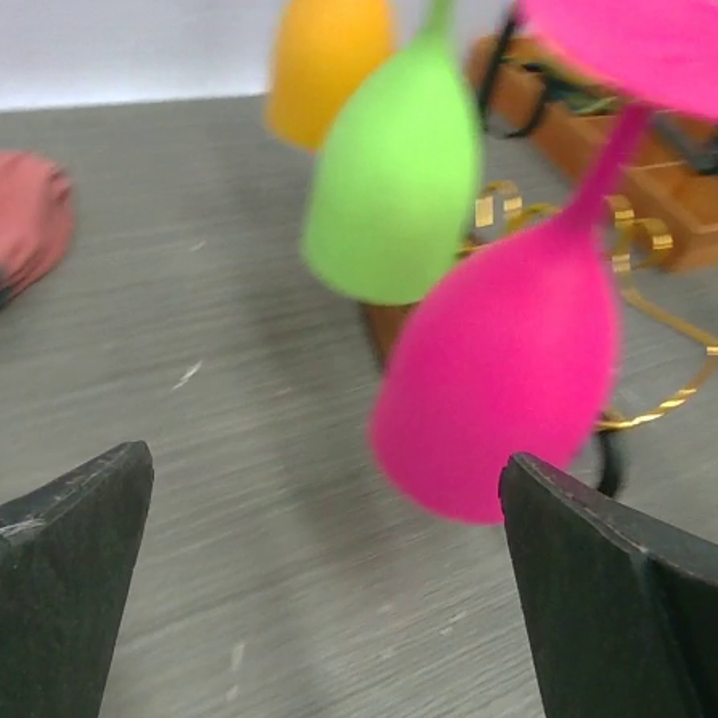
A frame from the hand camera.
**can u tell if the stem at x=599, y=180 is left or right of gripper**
right

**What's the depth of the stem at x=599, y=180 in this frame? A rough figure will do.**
7 inches

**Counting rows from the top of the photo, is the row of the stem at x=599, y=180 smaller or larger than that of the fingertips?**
smaller

